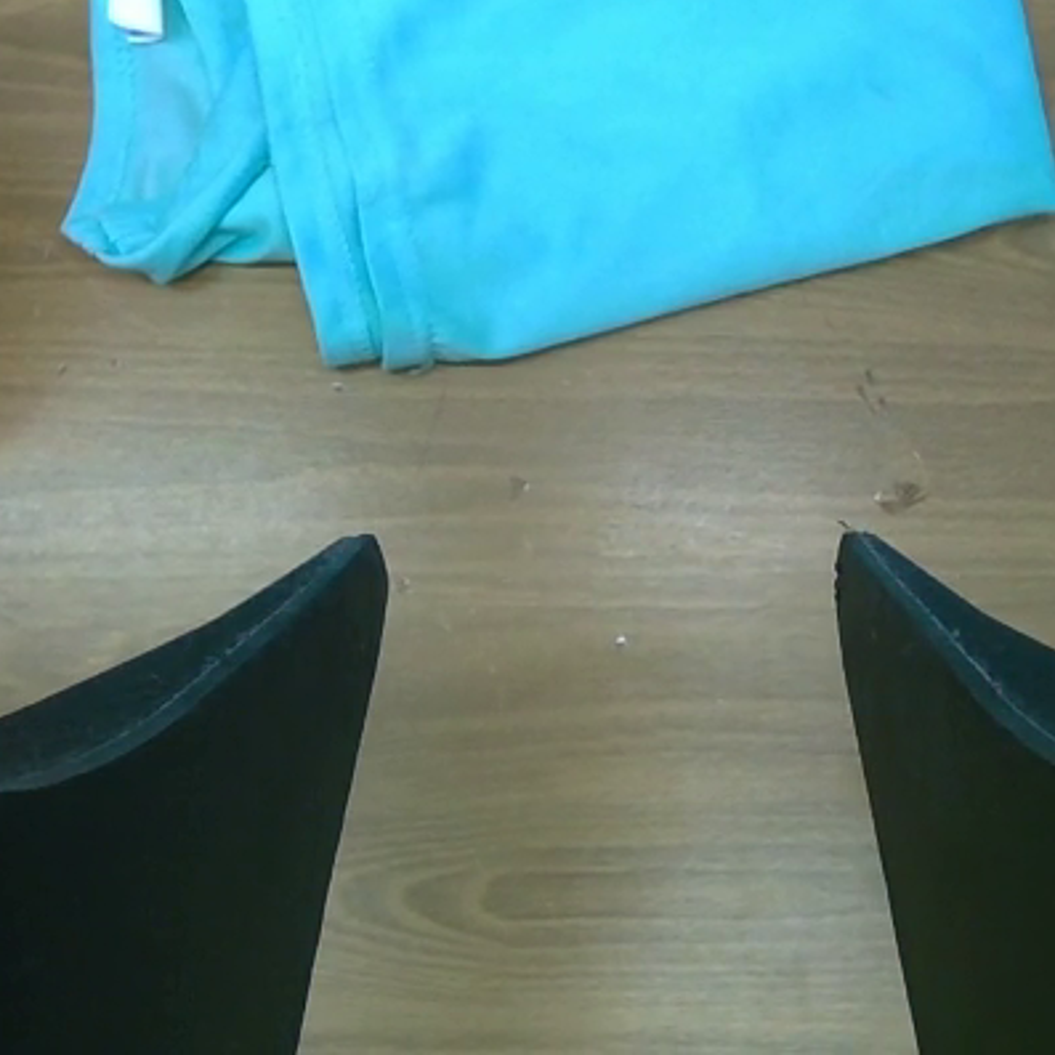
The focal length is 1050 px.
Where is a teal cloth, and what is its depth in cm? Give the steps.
Location: (548, 59)
Edges: (96, 74), (1035, 74)
Size in pixels = 1035 - 96 = 939 px
True size ~ 31.8 cm
Distance = focal length * true size / size in pixels = 1050 * 31.8 / 939 = 35.6 cm
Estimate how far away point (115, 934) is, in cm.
7.4
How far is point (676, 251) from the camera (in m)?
0.337
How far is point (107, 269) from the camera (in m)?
0.344
